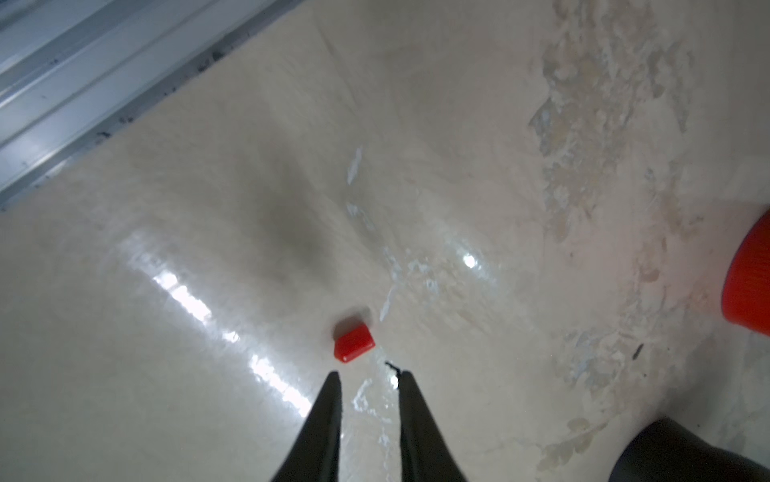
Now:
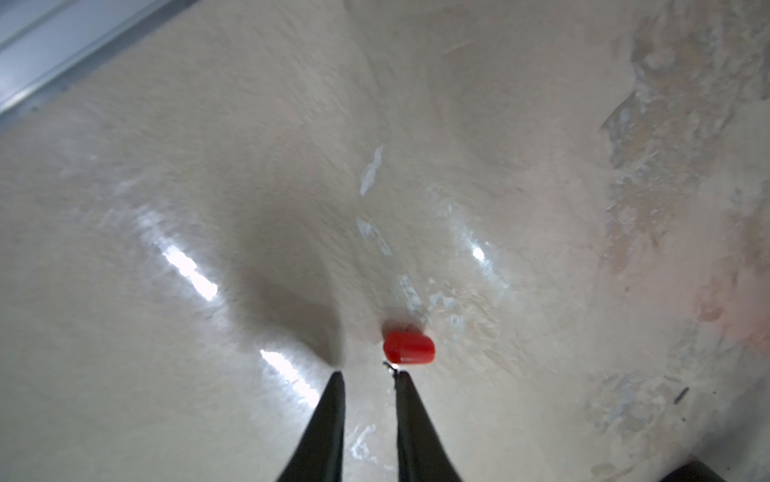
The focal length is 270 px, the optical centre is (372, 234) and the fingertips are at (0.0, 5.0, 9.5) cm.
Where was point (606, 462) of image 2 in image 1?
[580, 417]
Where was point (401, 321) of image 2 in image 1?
[386, 285]
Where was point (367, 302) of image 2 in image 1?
[358, 270]
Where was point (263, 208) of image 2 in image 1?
[276, 196]
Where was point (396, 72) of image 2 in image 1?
[368, 93]
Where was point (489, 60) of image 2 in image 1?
[436, 80]
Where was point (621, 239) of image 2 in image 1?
[559, 213]
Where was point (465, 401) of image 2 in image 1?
[447, 357]
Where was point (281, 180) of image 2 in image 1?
[288, 175]
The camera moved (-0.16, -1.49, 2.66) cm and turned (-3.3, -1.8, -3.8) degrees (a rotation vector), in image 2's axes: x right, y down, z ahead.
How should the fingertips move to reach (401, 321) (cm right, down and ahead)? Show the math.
In image 1: (386, 285)
Lens distortion: small
Without the rotation = (386, 285) rotated by (3.3, 1.8, 3.8) degrees = (391, 270)
Shift in y = 270 - 321 = -51 px
Pixels from centre = 270 - 234 = 36 px
Depth = (focal length * move down - pixels from centre * move ahead) / shift = (270 * (-1.49) - 36 * 2.66) / (-51) = (-402.3 - 95.76) / (-51) = -498.06 / (-51) = 9.8 cm
Right of the camera: about 1.0 cm
Down from the camera: about 2.9 cm
From the fingertips = (right, down, depth) - fingertips = (1.0, 2.9, 9.8) - (0.0, 5.0, 9.5) = (1.0, -2.1, 0.3) cm
If I closed now, would that point be between the fingertips? maybe
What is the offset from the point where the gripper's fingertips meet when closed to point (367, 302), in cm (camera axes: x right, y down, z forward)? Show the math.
In image 1: (358, 270)
Lens distortion: small
Without the rotation = (358, 270) rotated by (3.3, 1.8, 3.8) degrees = (365, 254)
Shift in y = 254 - 302 = -48 px
Pixels from centre = 254 - 234 = 20 px
Depth = (focal length * move down - pixels from centre * move ahead) / shift = (270 * (-1.49) - 20 * 2.66) / (-48) = (-402.3 - 53.2) / (-48) = -455.5 / (-48) = 9.5 cm
Right of the camera: about -0.2 cm
Down from the camera: about 2.2 cm
From the fingertips = (right, down, depth) - fingertips = (-0.2, 2.2, 9.5) - (0.0, 5.0, 9.5) = (-0.2, -2.8, 0.0) cm
If I closed now, would that point be between the fingertips? no
